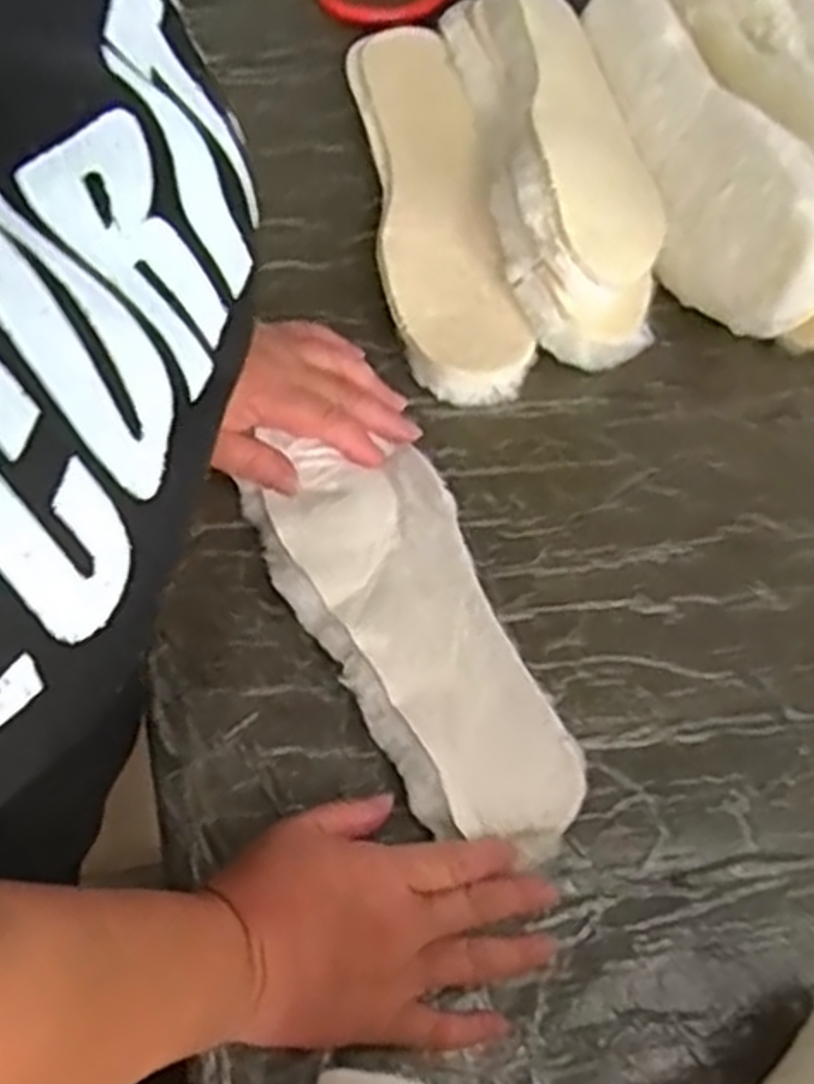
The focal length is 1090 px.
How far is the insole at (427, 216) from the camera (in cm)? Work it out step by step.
Opposite edges: (381, 30), (484, 406)
Physical span ≈ 23.3 cm
Span in the image = sqrt((484 - 381)^2 + (406 - 30)^2) = 390 px
Distance = focal length * physical span / span in the image = 1090 * 23.3 / 390 = 65.1 cm
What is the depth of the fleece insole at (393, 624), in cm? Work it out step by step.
Opposite edges: (315, 444), (529, 862)
Physical span ≈ 23.0 cm
Span in the image = sqrt((529 - 315)^2 + (862 - 444)^2) = 470 px
Distance = focal length * physical span / span in the image = 1090 * 23.0 / 470 = 53.3 cm
